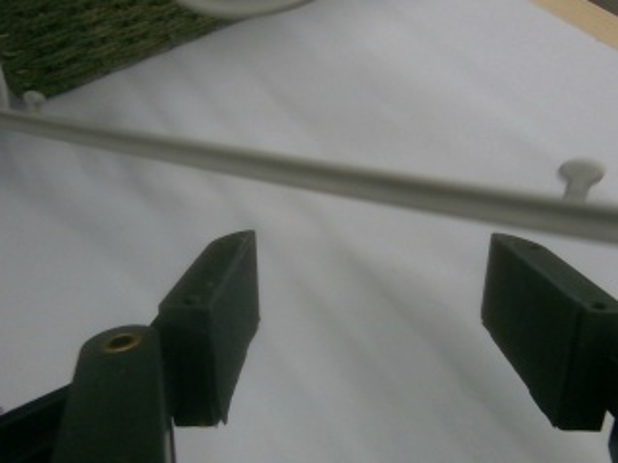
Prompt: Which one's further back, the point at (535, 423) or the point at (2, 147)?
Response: the point at (2, 147)

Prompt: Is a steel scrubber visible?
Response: no

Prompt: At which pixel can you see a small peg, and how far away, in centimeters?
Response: (584, 174), 26.6 cm

